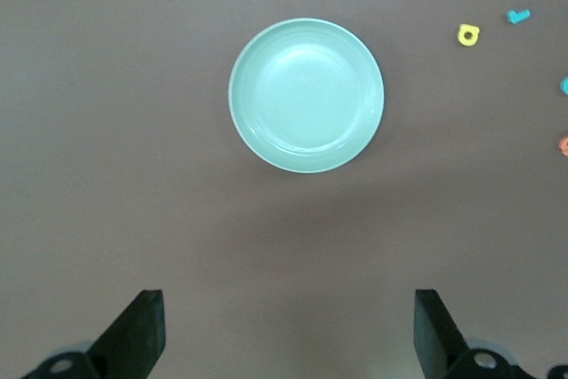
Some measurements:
[request] Tell me how much farther the gripper must advance to line up with the green plate at <305, 83>. Tell me briefly.
[reply] Close to 40.2 centimetres.
[request] Is the green plate at <305, 83> higher or lower than the gripper's aim point in the wrist camera, and by what distance? Answer in a sentence.
[reply] Go 9.9 centimetres up.
